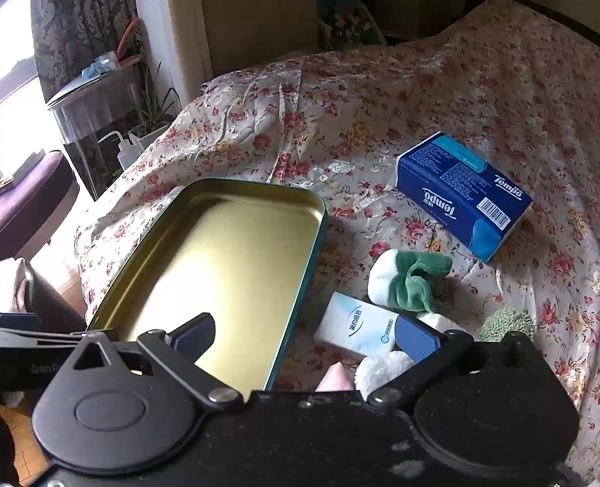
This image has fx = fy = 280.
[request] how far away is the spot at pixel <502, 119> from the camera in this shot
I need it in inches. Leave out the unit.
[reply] 17.4
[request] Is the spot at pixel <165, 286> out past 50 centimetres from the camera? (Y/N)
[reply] N
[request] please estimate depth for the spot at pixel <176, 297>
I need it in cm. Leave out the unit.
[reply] 28.5
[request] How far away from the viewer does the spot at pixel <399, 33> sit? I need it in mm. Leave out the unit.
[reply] 816
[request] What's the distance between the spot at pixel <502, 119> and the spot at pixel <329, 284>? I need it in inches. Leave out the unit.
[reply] 20.4
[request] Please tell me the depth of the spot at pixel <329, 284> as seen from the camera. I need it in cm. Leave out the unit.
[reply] 29.9
